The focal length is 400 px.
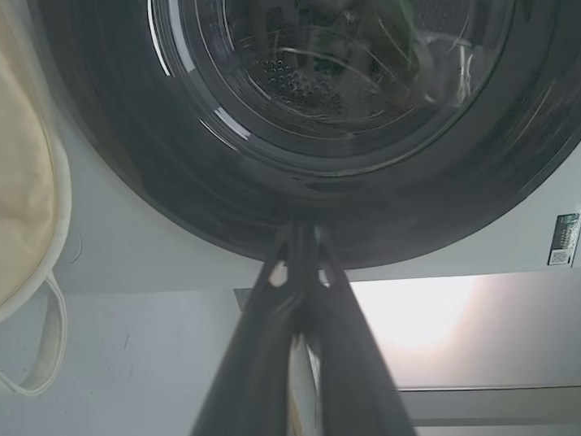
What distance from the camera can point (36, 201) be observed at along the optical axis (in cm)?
39.1

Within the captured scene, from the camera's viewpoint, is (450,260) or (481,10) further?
(450,260)

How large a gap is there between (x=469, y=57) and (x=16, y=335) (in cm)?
68.8

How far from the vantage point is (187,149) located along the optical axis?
41.9 centimetres

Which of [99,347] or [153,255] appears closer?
[153,255]

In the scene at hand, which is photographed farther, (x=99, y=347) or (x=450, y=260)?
(x=99, y=347)

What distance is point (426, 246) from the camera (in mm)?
399

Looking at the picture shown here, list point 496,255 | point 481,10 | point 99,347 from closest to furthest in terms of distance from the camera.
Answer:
point 481,10
point 496,255
point 99,347

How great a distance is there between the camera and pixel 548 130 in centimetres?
33.5

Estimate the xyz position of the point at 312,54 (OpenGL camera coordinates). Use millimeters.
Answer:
(21, 162, -384)

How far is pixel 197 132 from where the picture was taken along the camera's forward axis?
0.417 m

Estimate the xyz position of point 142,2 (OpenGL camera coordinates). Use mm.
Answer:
(-136, 197, -356)

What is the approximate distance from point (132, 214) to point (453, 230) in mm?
370

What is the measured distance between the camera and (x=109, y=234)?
0.525 m

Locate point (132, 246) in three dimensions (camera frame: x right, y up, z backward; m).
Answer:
(-0.204, -0.036, -0.529)

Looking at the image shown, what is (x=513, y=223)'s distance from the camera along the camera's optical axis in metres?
0.424

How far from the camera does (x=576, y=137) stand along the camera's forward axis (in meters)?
0.326

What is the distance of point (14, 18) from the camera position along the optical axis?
0.359 meters

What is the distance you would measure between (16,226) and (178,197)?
14.7 cm

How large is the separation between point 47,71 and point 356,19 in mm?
311

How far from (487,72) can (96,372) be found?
796mm

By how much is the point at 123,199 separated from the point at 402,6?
37.4 cm

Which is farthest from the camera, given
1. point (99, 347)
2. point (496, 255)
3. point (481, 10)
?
point (99, 347)
